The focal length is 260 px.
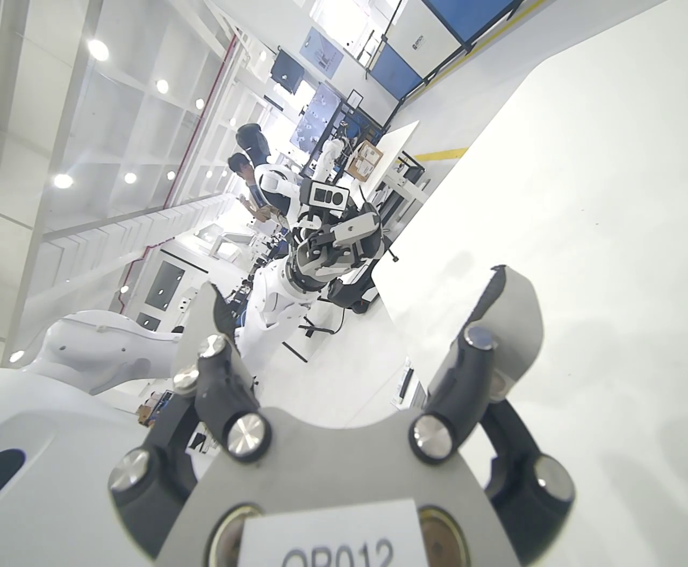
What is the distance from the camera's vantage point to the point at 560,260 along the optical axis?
0.267 metres

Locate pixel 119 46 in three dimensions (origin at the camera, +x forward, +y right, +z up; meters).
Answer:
(3.248, -3.157, 3.041)

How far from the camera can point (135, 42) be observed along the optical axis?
338.8 cm

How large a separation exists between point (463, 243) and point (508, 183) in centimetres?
11.6

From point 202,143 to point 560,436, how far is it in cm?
701.5

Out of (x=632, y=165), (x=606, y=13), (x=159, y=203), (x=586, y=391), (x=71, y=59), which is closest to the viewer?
(x=586, y=391)

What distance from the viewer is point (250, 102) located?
5.544 m

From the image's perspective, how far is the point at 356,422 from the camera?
64.97 inches

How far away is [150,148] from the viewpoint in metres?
4.558

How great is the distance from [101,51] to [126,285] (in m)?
4.089

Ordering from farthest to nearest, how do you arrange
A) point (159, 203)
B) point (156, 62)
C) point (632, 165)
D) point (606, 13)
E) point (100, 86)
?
point (159, 203) > point (156, 62) > point (100, 86) > point (606, 13) > point (632, 165)

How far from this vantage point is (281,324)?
1.399 ft

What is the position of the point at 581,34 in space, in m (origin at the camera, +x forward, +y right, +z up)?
(1.439, 1.387, 1.400)

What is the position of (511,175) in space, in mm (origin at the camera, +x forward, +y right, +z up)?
(399, 267, 154)

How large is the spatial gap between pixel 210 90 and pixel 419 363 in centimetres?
699.5

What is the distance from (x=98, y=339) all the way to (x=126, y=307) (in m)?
6.498

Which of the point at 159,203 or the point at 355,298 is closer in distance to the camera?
the point at 355,298

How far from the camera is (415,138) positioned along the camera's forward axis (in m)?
3.281

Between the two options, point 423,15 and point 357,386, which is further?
point 423,15

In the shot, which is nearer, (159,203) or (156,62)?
(156,62)

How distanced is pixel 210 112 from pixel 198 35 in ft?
4.214

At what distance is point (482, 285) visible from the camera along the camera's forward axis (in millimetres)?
339

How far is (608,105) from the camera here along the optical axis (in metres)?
0.311
